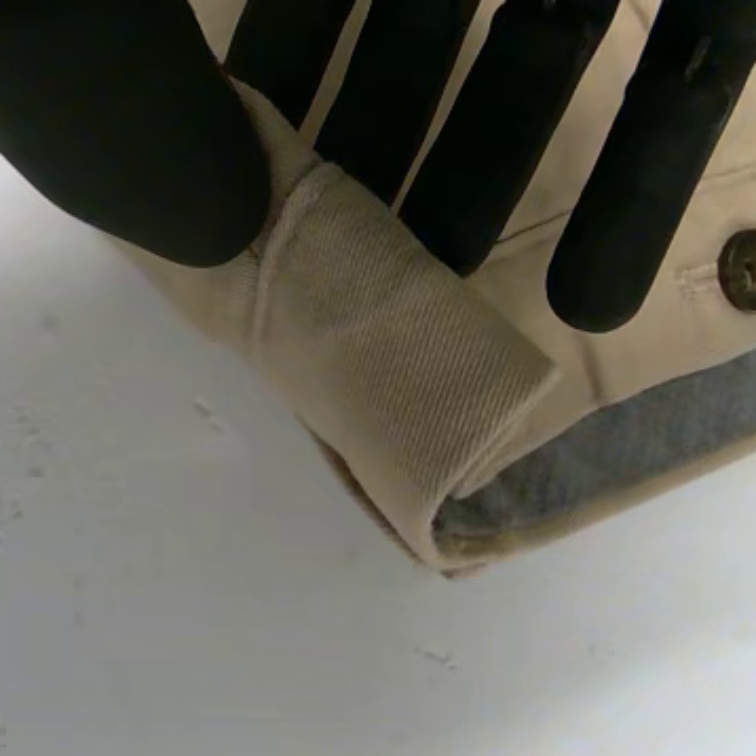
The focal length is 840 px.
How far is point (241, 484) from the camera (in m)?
0.157
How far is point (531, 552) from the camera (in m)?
0.173
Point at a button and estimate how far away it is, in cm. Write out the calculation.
Location: (752, 265)
Edge pixels: (752, 229), (752, 311)
Size in the image = 311 − 229 = 82 px
Real size ≈ 2.0 cm
Depth = focal length × real size / size in the image = 840 × 2.0 / 82 = 20.5 cm
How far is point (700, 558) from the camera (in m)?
0.184
